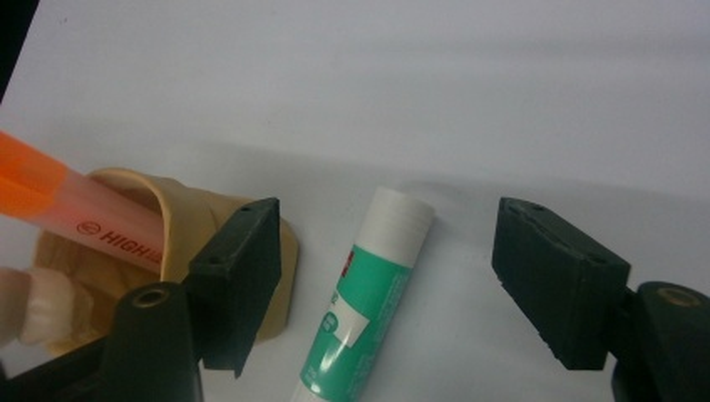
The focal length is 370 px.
Tell me if pixel column 441, row 92 is nearer to the camera than 0.1 m.
A: No
B: Yes
A
How much more distant than pixel column 673, row 190 is pixel column 287, row 386?
A: 0.046 m
B: 0.028 m
A
Range to pixel column 503, row 347?
A: 0.019 m
B: 0.036 m
C: 0.132 m
D: 0.069 m
C
Which one is more distant from the lens: pixel column 499, row 253 or pixel column 201, row 257?
A: pixel column 499, row 253
B: pixel column 201, row 257
A
Tell me how far into the scene pixel column 524, row 153 sits, measured from the camera.
A: 0.143 m
B: 0.264 m
A
